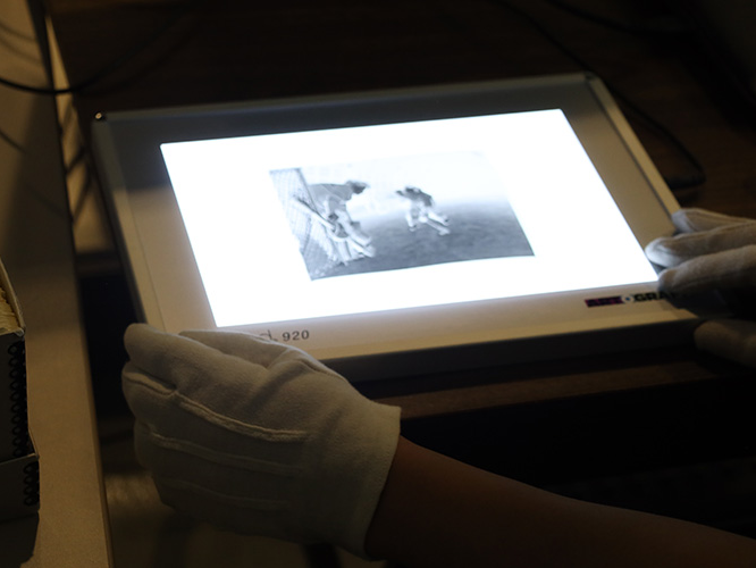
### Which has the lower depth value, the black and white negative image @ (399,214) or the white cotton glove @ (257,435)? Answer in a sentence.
Between the black and white negative image @ (399,214) and the white cotton glove @ (257,435), the one that comes first in depth is the white cotton glove.

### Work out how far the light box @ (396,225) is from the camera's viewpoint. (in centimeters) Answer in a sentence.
Relative to the camera, the light box @ (396,225) sits at a depth of 64.7 centimeters.

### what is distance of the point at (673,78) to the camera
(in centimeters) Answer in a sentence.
The point at (673,78) sits 81.8 centimeters from the camera.

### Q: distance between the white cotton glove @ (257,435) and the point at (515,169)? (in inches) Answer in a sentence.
From the white cotton glove @ (257,435) to the point at (515,169) it is 9.5 inches.

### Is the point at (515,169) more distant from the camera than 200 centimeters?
no

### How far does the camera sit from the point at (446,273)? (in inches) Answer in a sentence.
The distance from the camera to the point at (446,273) is 25.1 inches.

